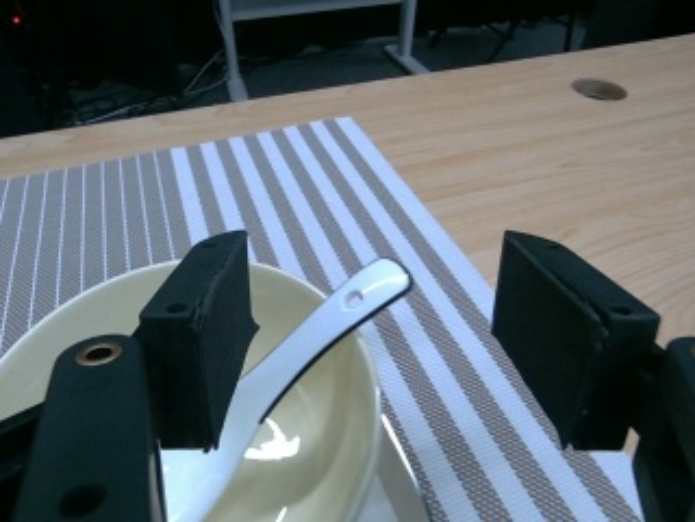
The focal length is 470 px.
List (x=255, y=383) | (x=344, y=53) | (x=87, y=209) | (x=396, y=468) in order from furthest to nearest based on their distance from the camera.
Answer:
(x=344, y=53) > (x=87, y=209) > (x=396, y=468) > (x=255, y=383)

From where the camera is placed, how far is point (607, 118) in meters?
0.412

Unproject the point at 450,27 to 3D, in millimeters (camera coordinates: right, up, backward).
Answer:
(504, 1146, -2317)

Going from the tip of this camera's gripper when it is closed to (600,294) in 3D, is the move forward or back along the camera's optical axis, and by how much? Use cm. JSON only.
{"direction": "back", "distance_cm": 3.3}

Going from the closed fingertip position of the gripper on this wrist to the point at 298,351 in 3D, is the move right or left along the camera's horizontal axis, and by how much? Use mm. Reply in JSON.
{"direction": "left", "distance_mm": 23}

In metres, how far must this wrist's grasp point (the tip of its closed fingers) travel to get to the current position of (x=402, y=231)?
0.189

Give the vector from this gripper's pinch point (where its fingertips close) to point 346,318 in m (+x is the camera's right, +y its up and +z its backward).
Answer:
(-0.008, -0.017, -0.042)

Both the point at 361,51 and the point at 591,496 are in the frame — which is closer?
the point at 591,496

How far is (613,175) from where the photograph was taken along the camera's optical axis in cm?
34.8

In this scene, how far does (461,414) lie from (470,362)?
1.14 inches

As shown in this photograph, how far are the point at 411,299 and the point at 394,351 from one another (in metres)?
0.037

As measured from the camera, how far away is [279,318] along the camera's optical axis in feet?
0.596

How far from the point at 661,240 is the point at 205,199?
294 millimetres

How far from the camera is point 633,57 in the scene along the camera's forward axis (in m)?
0.512

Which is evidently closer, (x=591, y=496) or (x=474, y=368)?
(x=591, y=496)

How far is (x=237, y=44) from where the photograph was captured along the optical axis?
2081 mm

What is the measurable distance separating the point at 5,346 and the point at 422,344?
0.208 meters

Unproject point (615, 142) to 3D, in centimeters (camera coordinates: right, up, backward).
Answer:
(21.5, 9.5, -38.2)

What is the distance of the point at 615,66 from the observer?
1.625 ft

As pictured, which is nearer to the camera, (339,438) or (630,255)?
(339,438)

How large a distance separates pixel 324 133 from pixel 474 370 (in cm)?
23.7

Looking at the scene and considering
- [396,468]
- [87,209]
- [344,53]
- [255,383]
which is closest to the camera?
[255,383]

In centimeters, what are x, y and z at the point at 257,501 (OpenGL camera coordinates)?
(-3.4, -8.9, -17.3)

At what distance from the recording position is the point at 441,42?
2.278 m

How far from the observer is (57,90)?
5.395ft

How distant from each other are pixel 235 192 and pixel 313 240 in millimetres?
75

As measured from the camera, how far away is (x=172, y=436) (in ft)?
0.259
